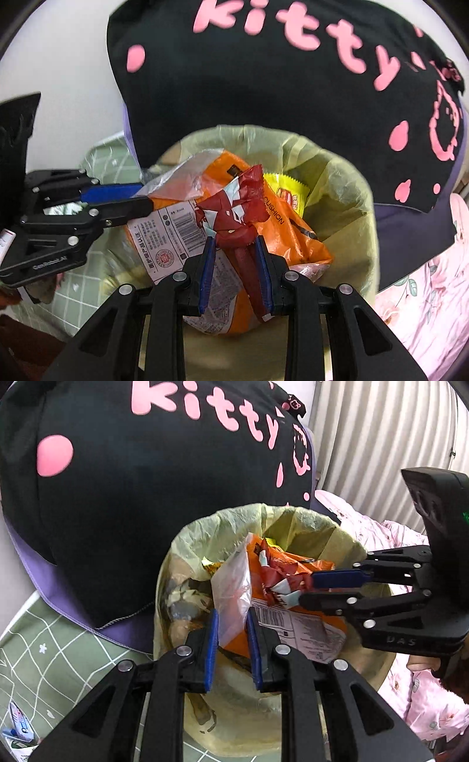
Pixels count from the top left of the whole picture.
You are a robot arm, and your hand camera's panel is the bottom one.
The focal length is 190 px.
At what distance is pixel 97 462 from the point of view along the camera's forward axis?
0.101 meters

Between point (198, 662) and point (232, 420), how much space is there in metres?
0.267

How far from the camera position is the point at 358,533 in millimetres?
982

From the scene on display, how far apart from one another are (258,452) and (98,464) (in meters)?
0.235

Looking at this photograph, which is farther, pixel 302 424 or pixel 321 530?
pixel 302 424

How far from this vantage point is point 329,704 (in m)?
0.054

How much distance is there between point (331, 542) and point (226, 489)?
0.142 metres

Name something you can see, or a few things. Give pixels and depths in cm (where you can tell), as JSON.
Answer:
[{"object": "lined bin", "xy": [297, 526], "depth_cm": 21.8}, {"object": "clear bag", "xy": [232, 594]}, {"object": "red wrapper", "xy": [282, 576], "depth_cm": 16.5}]

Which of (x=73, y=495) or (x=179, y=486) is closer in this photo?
(x=73, y=495)

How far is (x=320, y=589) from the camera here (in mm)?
172

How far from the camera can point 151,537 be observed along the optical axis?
0.528 ft

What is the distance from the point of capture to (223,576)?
0.129m

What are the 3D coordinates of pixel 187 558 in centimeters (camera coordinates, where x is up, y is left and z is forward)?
(1.0, 3.9, 15.6)

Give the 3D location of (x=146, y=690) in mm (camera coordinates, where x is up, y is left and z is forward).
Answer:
(-49, 36, 61)

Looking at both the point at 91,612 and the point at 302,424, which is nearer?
the point at 91,612

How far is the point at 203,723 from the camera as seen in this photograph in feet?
0.386

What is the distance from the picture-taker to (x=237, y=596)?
0.379ft
